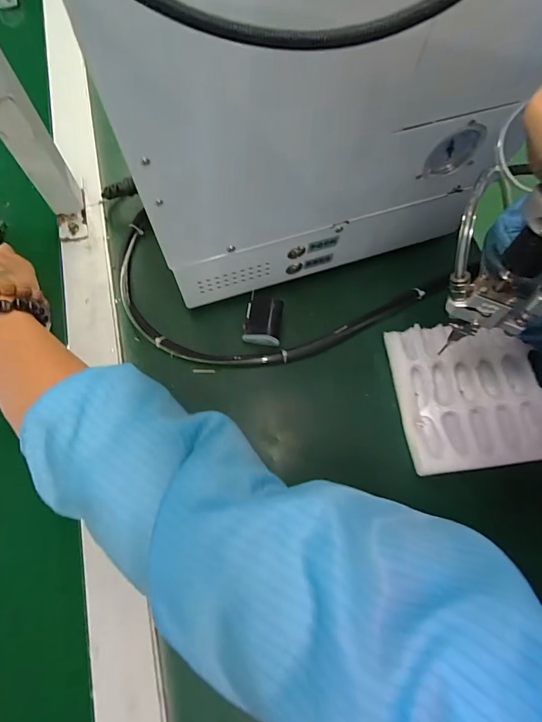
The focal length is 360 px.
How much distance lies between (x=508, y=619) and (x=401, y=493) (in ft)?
0.918

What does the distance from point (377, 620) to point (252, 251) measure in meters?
0.261

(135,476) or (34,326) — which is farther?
(34,326)

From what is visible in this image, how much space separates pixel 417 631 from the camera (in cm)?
12.6

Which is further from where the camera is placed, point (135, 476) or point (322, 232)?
point (322, 232)

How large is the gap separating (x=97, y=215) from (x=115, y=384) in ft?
0.920

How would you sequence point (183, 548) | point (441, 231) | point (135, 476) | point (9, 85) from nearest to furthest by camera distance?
point (183, 548), point (135, 476), point (9, 85), point (441, 231)

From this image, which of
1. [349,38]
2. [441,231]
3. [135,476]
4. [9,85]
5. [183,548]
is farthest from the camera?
[441,231]

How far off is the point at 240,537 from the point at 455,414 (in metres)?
0.256

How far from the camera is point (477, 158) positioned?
0.289 metres

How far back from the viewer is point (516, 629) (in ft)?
0.402

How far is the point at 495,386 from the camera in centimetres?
34.4

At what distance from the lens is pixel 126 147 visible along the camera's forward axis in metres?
0.186

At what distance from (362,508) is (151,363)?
25.0 centimetres

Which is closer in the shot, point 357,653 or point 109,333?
point 357,653

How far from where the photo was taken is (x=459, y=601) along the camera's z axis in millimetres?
129

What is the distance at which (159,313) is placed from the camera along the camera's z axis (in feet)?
1.218

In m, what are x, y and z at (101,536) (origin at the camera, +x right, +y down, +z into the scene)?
(-0.087, 0.089, 0.183)

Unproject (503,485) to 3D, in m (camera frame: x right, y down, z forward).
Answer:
(0.242, 0.129, 0.386)

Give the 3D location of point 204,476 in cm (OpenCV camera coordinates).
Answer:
(-3.4, 5.9, 18.4)

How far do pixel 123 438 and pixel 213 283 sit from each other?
0.597 ft

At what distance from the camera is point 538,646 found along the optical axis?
119 mm

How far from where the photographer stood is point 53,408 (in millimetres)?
199
